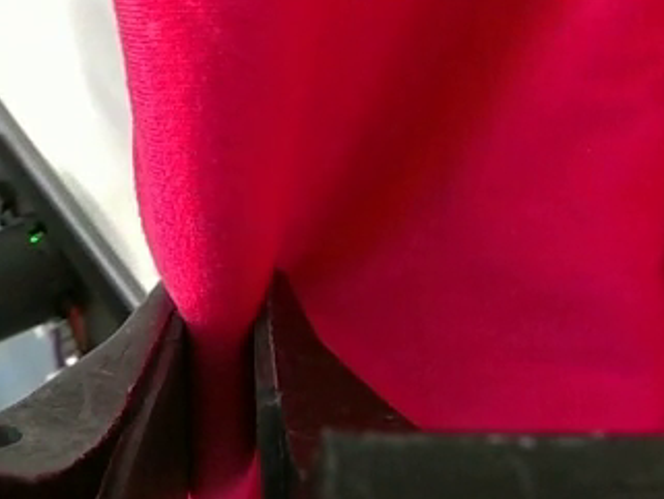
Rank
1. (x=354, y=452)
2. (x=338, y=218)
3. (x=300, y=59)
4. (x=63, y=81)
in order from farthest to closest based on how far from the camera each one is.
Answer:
(x=63, y=81)
(x=338, y=218)
(x=300, y=59)
(x=354, y=452)

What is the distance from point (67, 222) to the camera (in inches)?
17.83

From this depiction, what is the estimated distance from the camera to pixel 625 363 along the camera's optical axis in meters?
0.172

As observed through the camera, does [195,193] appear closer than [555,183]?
Yes

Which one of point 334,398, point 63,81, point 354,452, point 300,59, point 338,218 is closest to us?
point 354,452

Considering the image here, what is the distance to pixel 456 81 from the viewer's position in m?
0.144

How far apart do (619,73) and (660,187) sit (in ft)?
0.079

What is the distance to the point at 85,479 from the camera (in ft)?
0.152

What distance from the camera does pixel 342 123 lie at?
128 mm

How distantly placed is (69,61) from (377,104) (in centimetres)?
28.9

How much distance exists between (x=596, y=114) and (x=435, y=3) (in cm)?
4.1

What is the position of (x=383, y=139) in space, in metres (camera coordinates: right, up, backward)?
(0.009, 0.019, -0.138)

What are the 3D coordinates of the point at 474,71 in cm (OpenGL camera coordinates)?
(2.5, 3.2, -14.5)

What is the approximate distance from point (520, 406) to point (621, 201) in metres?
0.045

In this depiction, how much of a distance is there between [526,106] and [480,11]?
0.068ft

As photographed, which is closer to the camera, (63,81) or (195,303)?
(195,303)

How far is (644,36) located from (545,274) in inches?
1.88

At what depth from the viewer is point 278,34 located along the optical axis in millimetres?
101

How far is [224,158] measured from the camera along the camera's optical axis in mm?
105

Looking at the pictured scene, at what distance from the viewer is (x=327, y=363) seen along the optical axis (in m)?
0.098

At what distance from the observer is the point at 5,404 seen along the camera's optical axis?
808 millimetres

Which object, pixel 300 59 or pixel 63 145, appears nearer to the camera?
pixel 300 59

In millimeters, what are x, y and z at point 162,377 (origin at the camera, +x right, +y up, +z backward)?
(-20, -15, -94)
